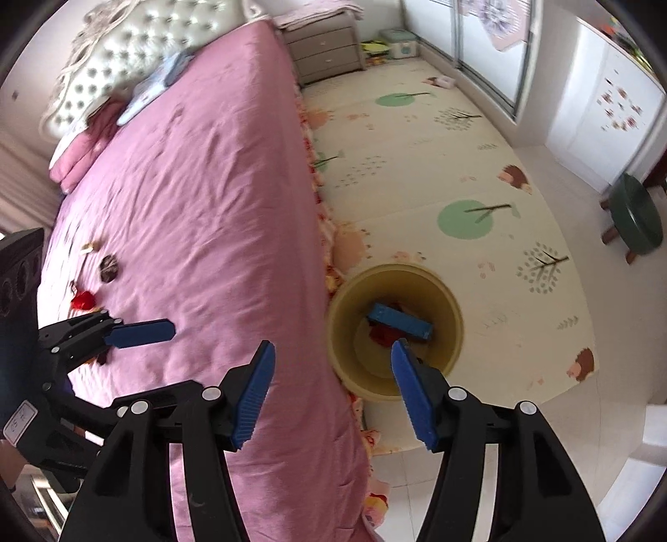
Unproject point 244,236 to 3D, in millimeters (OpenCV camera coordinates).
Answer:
(-124, -63, 347)

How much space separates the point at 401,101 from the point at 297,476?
1.429m

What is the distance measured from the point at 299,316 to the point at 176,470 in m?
0.314

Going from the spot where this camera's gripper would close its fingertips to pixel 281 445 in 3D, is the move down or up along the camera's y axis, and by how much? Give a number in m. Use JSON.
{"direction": "down", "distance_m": 0.153}

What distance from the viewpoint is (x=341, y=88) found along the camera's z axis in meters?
1.167

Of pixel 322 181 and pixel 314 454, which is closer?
pixel 314 454

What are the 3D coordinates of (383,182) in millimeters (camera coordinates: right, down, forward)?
(194, -368, 902)

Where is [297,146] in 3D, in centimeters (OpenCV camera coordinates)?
(-8.8, -34.7, 59.9)

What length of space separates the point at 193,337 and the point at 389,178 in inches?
33.64

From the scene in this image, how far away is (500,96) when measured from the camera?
0.736 metres

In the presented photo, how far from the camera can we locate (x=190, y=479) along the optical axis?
0.040 m

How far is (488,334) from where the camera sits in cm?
66.2

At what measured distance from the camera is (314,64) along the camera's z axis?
1110 millimetres

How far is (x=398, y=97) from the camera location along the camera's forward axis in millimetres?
1039

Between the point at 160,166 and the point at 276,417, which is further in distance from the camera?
the point at 160,166

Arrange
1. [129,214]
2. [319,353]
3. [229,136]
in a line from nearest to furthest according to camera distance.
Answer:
1. [319,353]
2. [229,136]
3. [129,214]

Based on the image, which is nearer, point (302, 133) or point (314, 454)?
point (314, 454)

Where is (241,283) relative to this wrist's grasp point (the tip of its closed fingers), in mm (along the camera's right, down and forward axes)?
(-119, -32, 193)

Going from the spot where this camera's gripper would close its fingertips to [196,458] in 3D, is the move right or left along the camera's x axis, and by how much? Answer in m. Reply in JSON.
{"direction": "left", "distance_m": 0.036}

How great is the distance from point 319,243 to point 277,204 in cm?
17.7

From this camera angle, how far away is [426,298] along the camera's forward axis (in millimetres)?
587

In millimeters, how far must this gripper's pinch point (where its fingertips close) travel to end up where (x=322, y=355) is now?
273

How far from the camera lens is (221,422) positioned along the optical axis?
0.212 feet

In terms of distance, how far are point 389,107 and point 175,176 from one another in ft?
3.460

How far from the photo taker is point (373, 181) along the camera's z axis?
0.913m

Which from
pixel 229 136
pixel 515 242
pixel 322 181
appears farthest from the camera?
pixel 322 181

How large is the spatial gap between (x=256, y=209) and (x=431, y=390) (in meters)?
0.352
